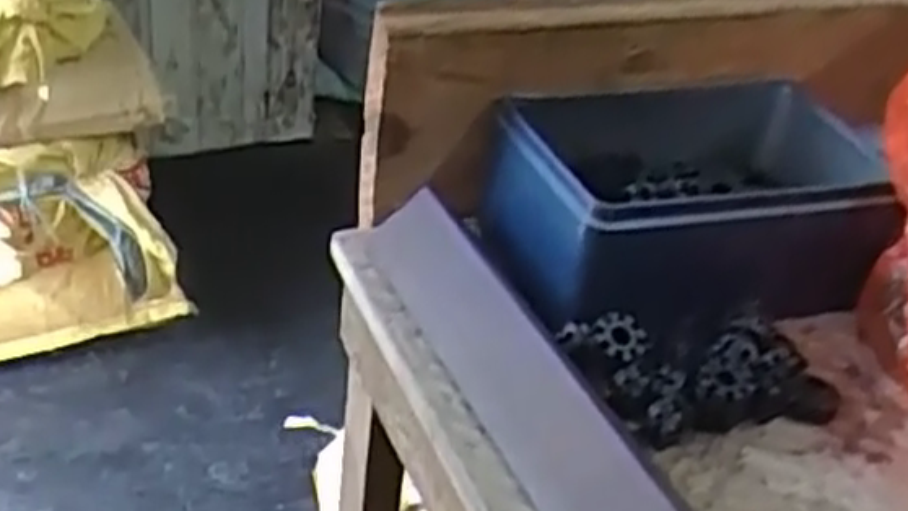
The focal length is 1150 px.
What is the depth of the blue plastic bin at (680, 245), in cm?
47.5
